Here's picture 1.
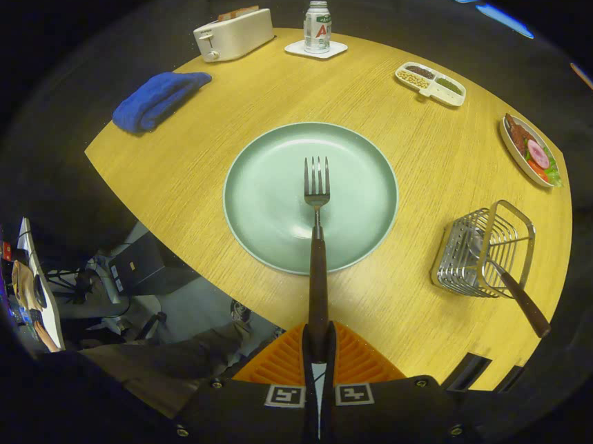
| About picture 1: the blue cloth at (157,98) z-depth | 299 mm |
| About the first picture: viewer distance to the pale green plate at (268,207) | 273 mm |
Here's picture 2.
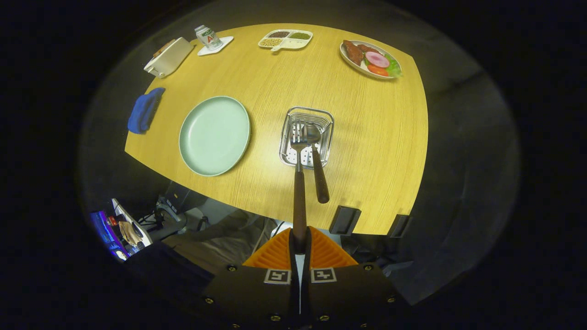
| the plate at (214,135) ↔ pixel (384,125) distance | 408 mm |
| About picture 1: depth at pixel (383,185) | 259 mm |
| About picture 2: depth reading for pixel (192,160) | 315 mm |
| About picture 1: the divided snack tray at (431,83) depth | 327 mm |
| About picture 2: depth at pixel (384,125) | 298 mm |
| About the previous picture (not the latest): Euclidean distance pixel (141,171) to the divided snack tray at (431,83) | 599 mm |
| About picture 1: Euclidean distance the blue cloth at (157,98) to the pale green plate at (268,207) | 340 mm |
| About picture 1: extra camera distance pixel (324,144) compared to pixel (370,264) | 41 mm |
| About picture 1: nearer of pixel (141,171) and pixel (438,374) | Pixel (438,374) |
